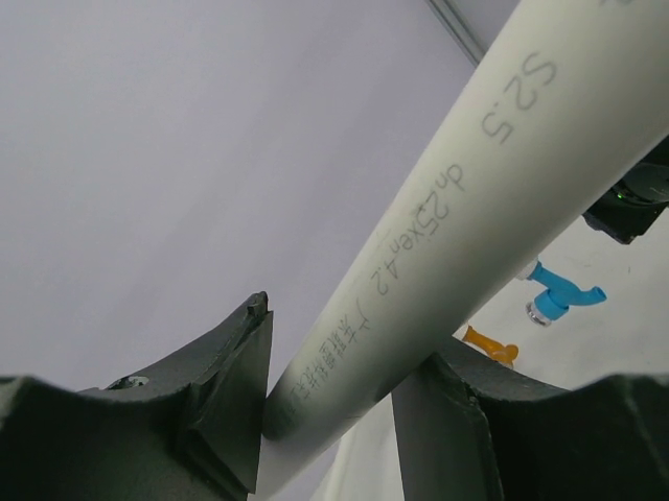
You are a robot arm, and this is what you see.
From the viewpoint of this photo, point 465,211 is 6.7 cm away.
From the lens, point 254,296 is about 13.9 cm away.
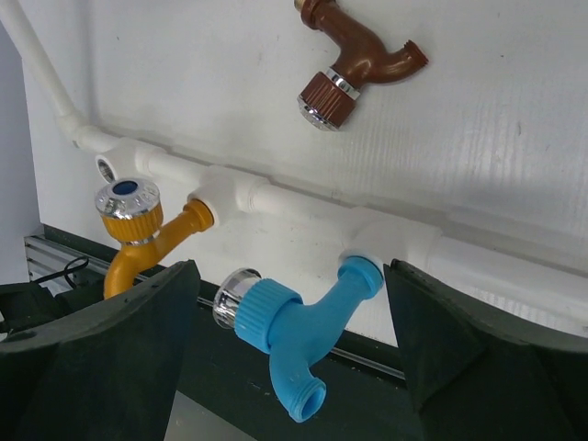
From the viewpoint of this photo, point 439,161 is 24.1 cm away.
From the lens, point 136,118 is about 43.2 cm away.
